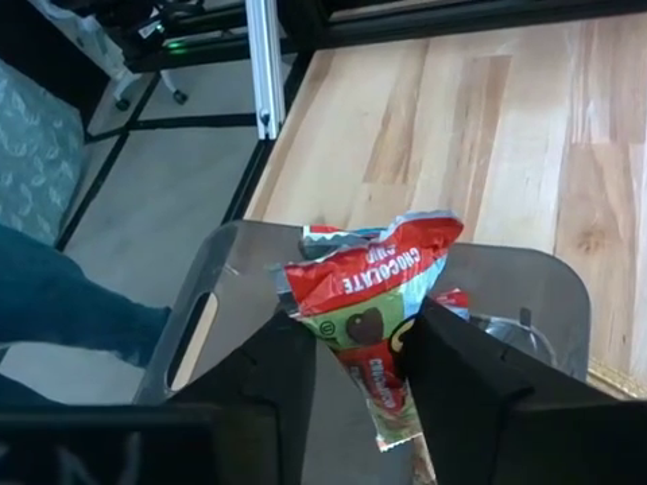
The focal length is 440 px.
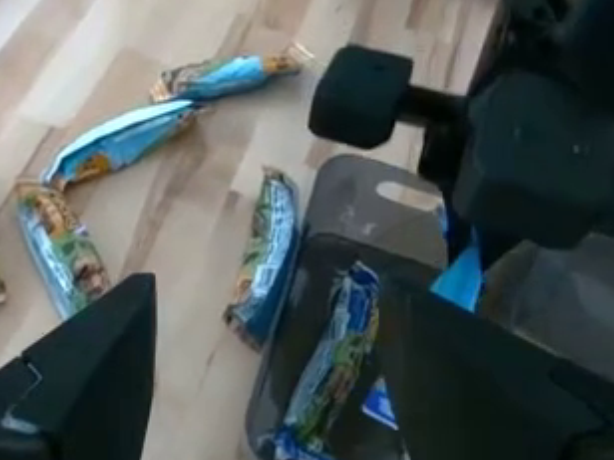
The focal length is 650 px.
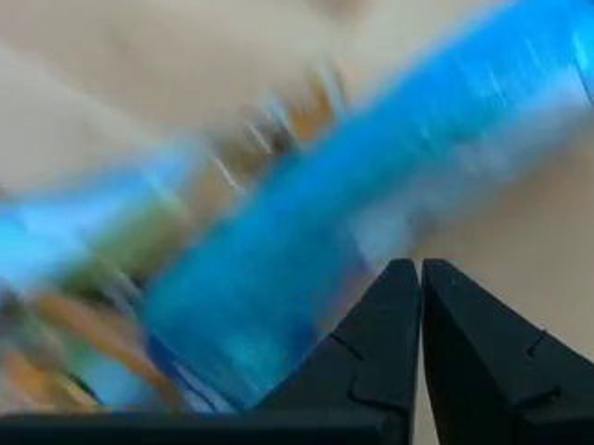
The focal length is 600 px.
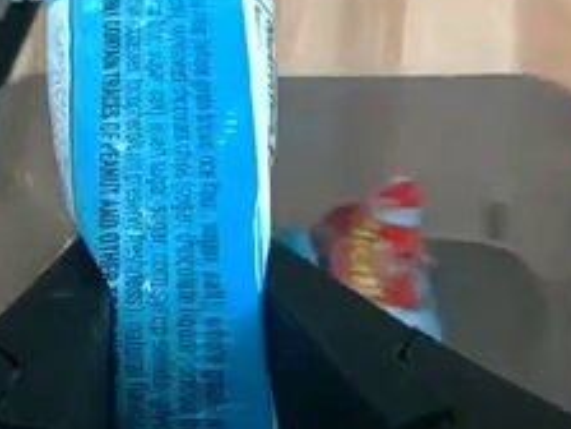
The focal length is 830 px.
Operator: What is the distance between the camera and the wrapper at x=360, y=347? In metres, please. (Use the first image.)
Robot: 0.093 m
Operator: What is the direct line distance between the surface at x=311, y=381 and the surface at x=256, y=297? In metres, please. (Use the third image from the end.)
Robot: 0.060 m
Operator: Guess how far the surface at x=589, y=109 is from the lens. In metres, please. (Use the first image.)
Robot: 0.285 m
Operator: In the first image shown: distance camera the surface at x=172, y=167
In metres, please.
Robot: 1.837 m
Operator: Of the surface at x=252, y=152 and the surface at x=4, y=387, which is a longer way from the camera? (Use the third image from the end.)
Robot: the surface at x=252, y=152
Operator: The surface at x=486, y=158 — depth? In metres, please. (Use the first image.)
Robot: 0.301 m
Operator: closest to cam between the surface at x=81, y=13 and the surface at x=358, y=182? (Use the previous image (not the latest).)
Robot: the surface at x=358, y=182
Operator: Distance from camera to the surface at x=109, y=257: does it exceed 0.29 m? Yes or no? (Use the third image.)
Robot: no
